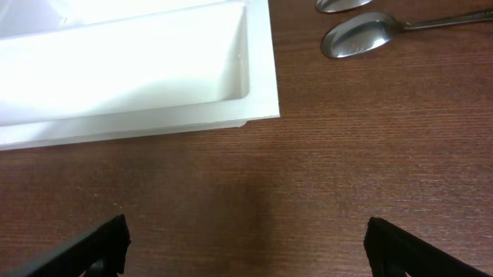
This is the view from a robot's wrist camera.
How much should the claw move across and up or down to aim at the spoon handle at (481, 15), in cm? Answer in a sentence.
It needs 20.6 centimeters to the right and 7.8 centimeters up.

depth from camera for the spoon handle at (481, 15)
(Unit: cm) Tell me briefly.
Looks like 21.7 centimeters.

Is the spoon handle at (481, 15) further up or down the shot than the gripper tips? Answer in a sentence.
In the shot, the spoon handle at (481, 15) appears further up.

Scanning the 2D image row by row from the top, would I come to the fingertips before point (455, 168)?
No.

